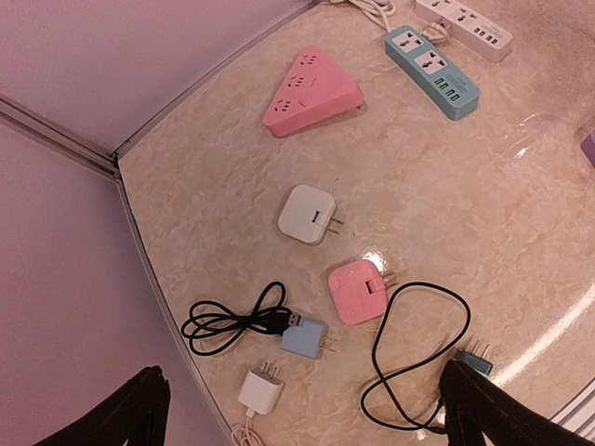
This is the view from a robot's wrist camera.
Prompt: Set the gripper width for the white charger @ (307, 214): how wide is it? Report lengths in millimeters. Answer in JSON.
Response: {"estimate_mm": 58}

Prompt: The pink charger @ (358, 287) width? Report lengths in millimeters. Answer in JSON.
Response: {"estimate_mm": 58}

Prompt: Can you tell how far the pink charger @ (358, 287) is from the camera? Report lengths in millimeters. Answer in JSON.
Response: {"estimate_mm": 350}

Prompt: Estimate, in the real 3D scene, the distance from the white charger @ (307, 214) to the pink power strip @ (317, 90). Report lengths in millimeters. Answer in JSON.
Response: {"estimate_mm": 161}

